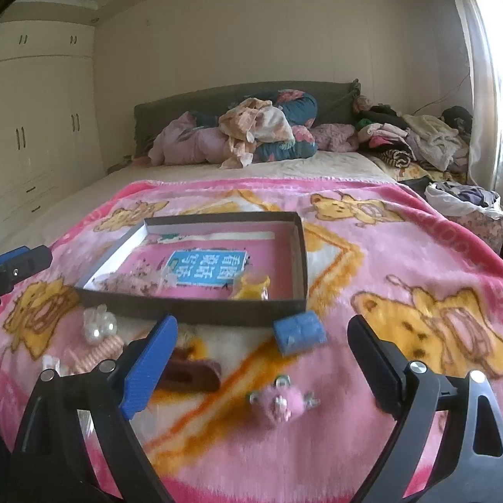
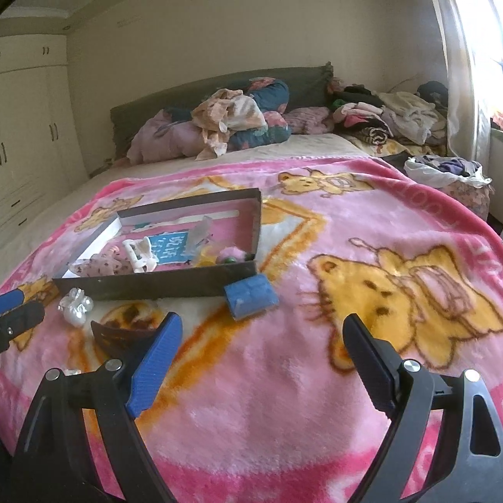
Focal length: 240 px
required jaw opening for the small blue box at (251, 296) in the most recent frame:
4.2 cm
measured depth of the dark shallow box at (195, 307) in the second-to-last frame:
22.8 cm
